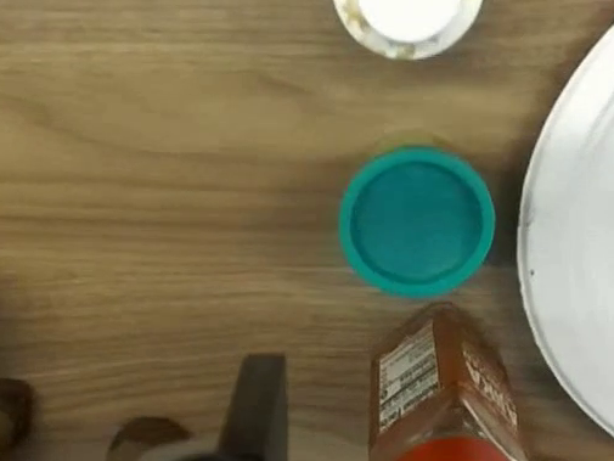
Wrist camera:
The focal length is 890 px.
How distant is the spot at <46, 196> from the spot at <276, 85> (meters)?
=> About 0.100 metres.
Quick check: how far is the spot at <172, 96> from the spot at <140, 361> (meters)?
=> About 0.112 metres.
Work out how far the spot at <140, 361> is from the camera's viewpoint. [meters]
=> About 0.373 metres.
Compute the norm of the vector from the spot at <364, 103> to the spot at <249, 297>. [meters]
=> About 0.091 metres.
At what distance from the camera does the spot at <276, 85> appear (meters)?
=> About 0.329 metres.
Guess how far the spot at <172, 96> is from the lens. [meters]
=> About 0.334 metres.
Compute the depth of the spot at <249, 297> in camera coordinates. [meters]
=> About 0.359 metres.
